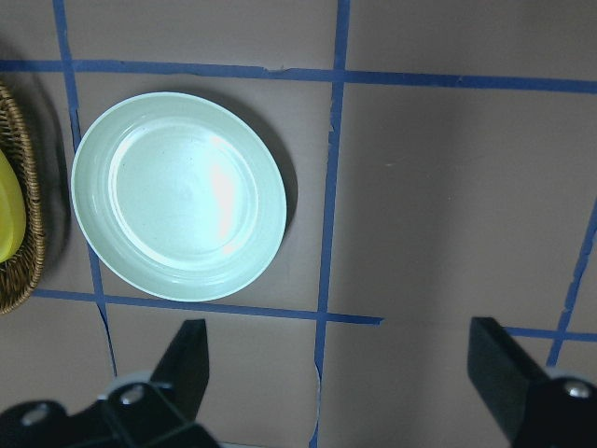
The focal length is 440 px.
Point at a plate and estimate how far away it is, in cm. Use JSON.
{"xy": [179, 198], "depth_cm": 41.3}
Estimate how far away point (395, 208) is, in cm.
40.4
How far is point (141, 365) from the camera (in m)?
0.50
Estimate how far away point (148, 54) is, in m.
0.37
